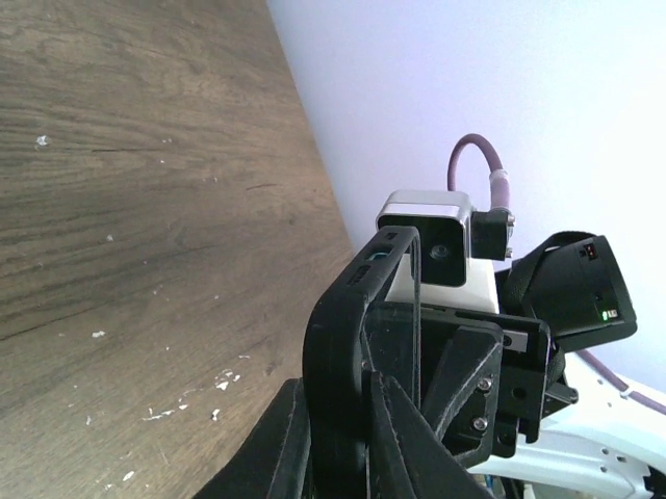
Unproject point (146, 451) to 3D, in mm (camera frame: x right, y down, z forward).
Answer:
(-146, 152, 309)

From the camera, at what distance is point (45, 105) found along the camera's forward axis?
313 millimetres

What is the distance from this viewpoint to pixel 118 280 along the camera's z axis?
0.33 meters

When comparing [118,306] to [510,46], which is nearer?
[118,306]

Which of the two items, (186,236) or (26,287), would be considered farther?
(186,236)

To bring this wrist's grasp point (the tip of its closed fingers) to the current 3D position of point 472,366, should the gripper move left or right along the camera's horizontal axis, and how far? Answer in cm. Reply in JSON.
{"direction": "right", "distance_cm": 5.7}

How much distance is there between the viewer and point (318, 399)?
0.263 ft

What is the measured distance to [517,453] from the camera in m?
0.40

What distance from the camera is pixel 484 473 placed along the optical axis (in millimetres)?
410

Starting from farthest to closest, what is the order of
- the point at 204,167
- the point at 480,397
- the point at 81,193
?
the point at 204,167, the point at 81,193, the point at 480,397

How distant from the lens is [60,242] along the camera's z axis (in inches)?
11.64

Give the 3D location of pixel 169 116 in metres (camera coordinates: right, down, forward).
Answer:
(-0.176, -0.143, 0.424)

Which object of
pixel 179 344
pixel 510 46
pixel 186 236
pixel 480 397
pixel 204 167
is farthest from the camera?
pixel 510 46

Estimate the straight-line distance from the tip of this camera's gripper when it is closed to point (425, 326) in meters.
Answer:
0.11

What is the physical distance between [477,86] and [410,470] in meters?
0.69

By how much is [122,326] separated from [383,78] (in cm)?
57.8

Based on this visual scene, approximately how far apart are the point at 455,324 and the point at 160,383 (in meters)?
0.26

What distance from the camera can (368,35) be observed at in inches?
27.29

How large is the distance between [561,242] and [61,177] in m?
0.37

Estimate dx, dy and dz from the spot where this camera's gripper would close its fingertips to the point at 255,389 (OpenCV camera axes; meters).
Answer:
(-0.086, 0.108, 0.332)

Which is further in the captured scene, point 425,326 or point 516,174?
point 516,174

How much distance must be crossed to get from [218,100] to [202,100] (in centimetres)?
3.0

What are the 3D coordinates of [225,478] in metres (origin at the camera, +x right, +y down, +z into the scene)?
(-0.015, 0.030, 0.054)

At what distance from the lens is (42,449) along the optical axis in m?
0.25

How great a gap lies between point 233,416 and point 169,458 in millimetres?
77

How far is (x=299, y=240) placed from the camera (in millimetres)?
578

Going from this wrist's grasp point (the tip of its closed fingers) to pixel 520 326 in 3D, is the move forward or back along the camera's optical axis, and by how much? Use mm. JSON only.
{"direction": "forward", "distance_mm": 106}
